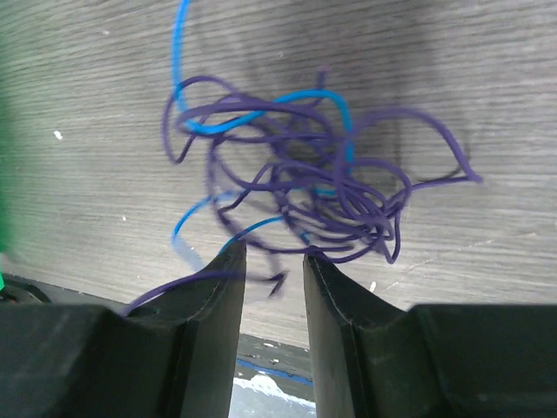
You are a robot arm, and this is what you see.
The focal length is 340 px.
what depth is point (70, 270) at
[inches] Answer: ~12.8 in
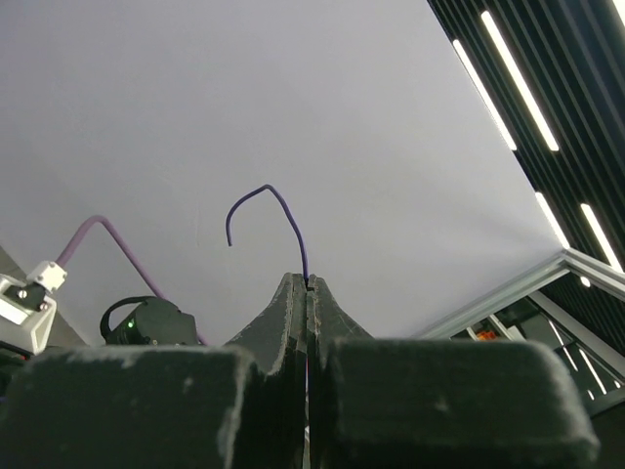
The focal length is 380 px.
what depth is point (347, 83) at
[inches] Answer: ~26.6 in
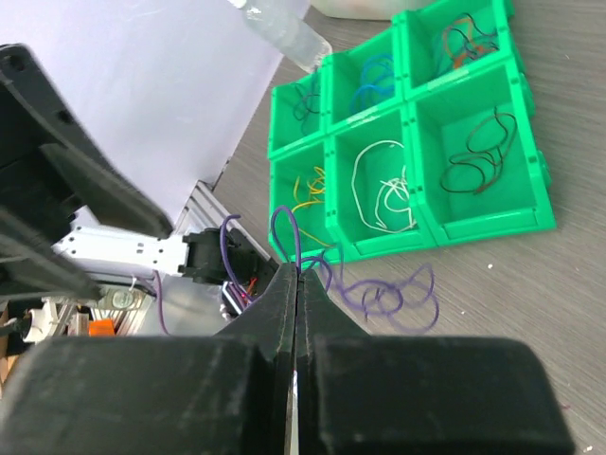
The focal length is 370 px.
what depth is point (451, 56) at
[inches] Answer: ~20.0 in
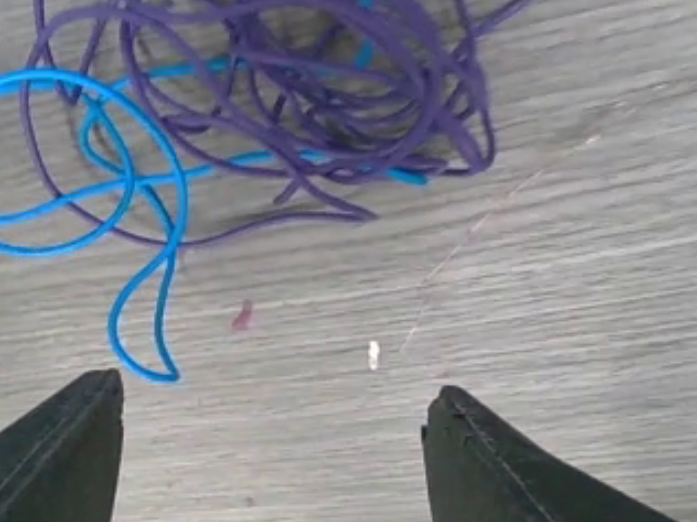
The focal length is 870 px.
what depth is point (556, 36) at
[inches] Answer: ~7.1 in
